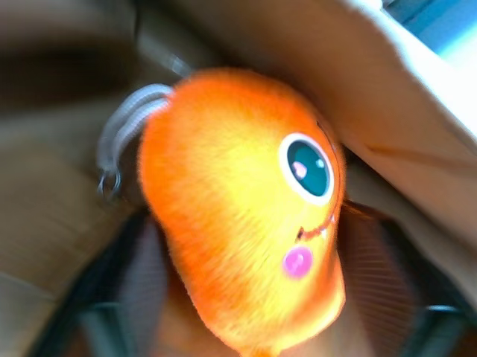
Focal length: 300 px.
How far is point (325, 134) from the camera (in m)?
0.09
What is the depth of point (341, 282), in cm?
9.1
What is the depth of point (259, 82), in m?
0.09
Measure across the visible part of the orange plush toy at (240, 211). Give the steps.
Physical size ≈ 5.9 cm
Edges: (169, 247), (344, 160)
Apparent size = √((344 − 169)² + (247 − 160)²) = 195 px
